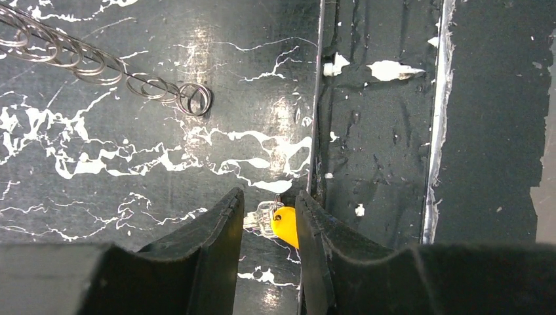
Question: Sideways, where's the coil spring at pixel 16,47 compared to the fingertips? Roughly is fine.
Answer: Left by 22 cm

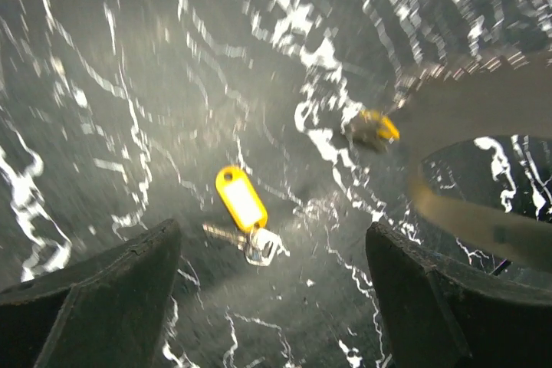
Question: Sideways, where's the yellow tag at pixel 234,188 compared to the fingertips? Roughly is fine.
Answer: Left by 3 cm

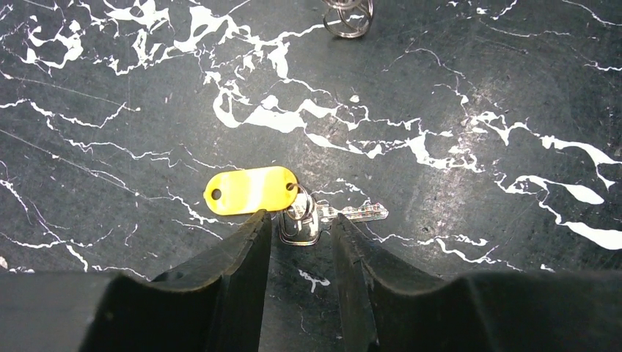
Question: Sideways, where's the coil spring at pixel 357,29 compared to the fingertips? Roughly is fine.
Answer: Right by 3 cm

